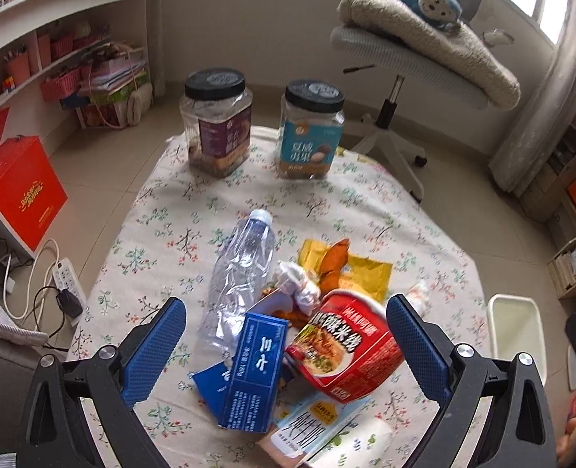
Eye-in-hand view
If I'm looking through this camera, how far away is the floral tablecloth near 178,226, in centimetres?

It's roughly 34.4 cm from the lens.

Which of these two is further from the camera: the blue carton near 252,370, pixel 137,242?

Pixel 137,242 sits farther back.

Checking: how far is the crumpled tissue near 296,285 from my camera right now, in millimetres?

About 283 mm from the camera.

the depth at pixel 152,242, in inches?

Estimated at 12.6 in.

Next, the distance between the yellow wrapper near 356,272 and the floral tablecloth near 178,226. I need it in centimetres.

Estimated: 26.4 cm.

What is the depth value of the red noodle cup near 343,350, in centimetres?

Somewhere near 18.6 cm.

